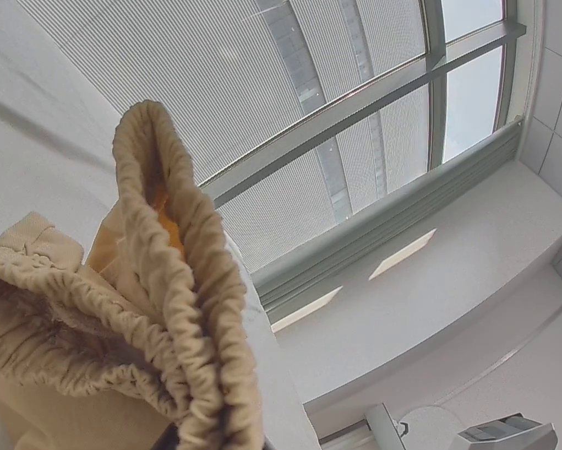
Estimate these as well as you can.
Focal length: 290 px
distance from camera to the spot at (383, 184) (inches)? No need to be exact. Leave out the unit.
79
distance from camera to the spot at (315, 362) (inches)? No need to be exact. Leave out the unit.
76
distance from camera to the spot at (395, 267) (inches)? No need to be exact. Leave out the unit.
86
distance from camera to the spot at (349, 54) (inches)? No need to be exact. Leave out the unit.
55
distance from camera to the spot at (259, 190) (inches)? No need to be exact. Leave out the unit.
62
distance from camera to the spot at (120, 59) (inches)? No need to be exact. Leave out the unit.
36
